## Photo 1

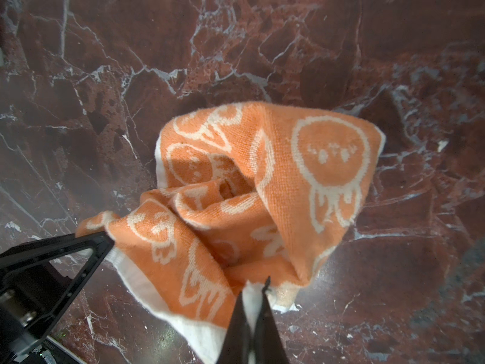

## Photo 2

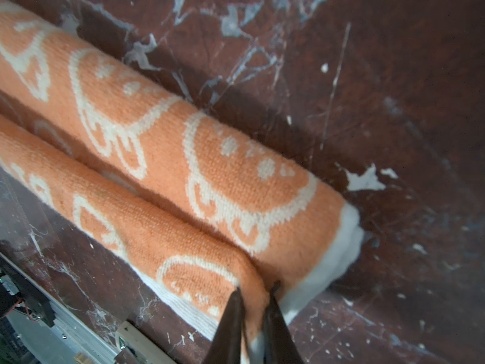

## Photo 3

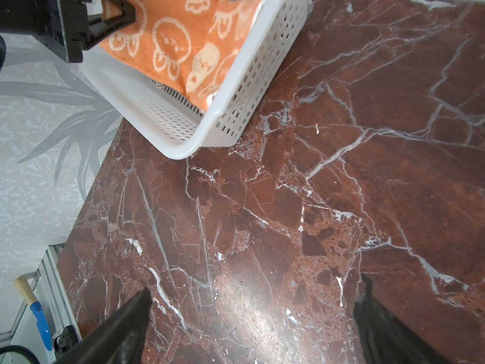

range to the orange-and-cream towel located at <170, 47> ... 26.3 centimetres
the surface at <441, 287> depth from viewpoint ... 17.0 centimetres
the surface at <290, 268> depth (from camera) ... 23.7 centimetres
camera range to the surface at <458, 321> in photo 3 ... 16.2 centimetres
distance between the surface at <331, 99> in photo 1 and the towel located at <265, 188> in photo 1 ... 8.1 centimetres
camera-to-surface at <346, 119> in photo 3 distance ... 22.8 centimetres
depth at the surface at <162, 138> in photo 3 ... 22.0 centimetres
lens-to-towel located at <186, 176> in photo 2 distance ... 7.8 centimetres
